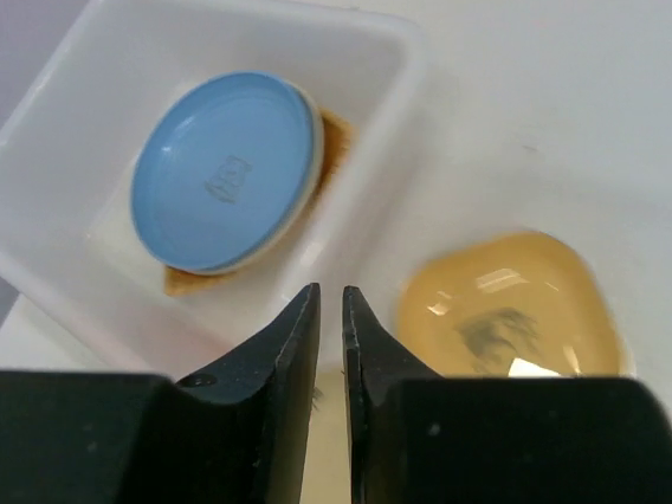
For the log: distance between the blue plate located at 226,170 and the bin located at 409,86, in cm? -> 18.8
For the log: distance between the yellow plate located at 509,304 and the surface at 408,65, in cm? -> 18.8
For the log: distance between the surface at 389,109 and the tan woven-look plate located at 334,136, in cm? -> 8.5
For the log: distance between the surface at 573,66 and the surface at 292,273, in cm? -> 31.0
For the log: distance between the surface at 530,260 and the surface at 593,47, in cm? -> 20.8
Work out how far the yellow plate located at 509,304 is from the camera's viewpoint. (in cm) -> 34.7
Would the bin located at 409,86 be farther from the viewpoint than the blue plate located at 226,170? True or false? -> false
